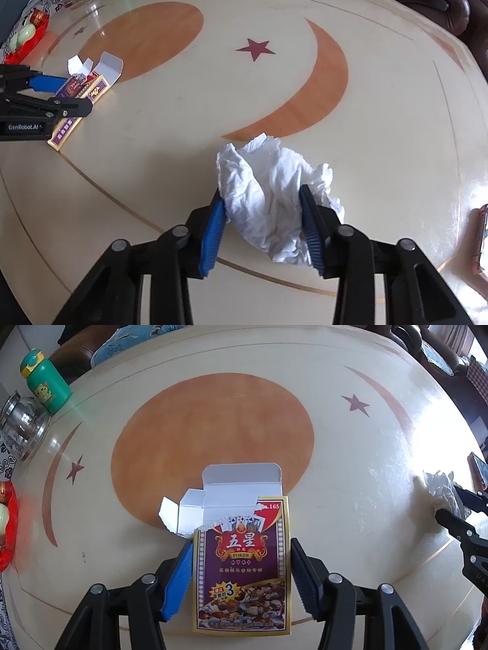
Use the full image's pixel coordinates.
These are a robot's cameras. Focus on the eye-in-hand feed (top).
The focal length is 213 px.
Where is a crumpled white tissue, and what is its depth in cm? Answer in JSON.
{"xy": [275, 197], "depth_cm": 9.9}
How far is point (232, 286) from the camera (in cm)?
10.6
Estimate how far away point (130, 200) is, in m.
0.13
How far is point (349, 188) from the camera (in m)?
0.14
